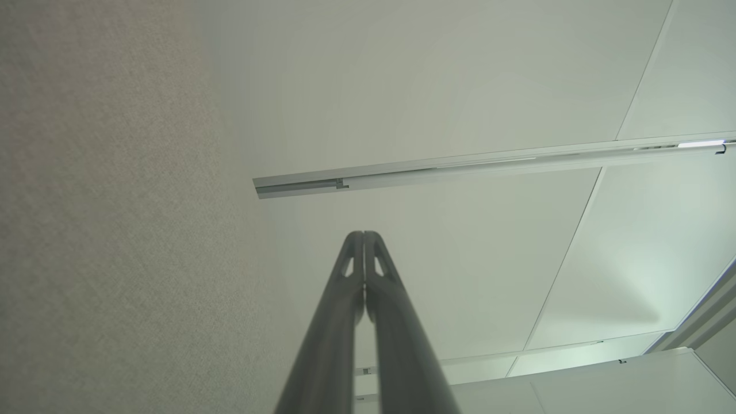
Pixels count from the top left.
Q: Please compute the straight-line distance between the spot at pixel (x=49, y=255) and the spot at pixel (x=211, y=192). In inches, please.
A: 6.0 inches.
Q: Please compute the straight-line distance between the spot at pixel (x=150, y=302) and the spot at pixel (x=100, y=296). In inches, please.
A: 1.4 inches.
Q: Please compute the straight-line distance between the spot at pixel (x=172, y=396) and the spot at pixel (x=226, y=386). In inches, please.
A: 2.9 inches.
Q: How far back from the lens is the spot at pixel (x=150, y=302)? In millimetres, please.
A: 175 millimetres.
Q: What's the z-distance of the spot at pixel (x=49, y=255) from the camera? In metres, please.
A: 0.119 metres.
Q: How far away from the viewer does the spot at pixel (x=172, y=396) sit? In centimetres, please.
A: 18.6 centimetres.
